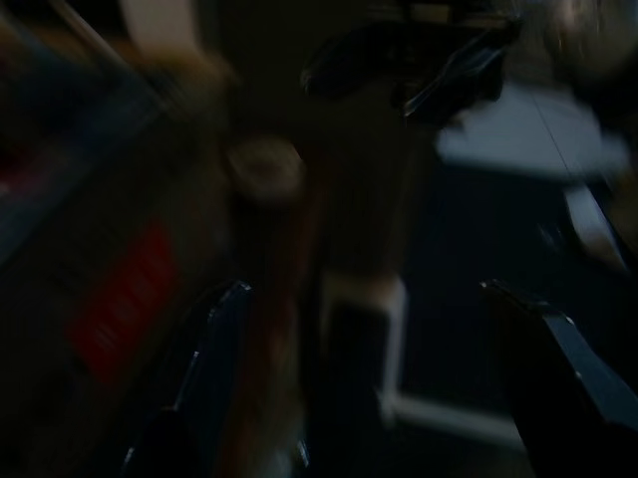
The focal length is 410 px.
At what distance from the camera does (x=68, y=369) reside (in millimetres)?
224

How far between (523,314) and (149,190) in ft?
0.800

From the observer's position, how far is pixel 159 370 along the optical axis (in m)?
0.070

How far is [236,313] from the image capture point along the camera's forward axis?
97mm

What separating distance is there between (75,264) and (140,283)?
6.7 cm

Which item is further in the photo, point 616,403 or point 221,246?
point 221,246

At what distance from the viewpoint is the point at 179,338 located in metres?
0.078

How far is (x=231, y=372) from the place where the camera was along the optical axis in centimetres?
9.2

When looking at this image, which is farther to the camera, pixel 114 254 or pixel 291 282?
pixel 291 282

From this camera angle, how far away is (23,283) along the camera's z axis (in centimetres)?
18.1

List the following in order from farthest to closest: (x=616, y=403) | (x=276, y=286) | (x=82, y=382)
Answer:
1. (x=276, y=286)
2. (x=82, y=382)
3. (x=616, y=403)

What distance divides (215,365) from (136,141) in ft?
0.671

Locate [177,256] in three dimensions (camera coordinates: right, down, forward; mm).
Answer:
(-116, 14, 319)

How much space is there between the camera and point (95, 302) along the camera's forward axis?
234mm

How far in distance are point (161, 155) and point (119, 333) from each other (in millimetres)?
121

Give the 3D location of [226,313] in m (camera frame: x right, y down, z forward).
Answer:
(-0.022, 0.017, 0.089)

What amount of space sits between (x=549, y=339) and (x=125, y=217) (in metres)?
0.239

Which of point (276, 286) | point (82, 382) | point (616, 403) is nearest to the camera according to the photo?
point (616, 403)

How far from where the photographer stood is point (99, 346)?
24.5 centimetres

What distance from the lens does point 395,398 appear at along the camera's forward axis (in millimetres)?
1029

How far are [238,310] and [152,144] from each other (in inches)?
7.85

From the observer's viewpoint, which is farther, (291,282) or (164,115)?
(291,282)

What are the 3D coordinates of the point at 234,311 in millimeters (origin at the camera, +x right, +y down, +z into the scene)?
(-21, 17, 95)
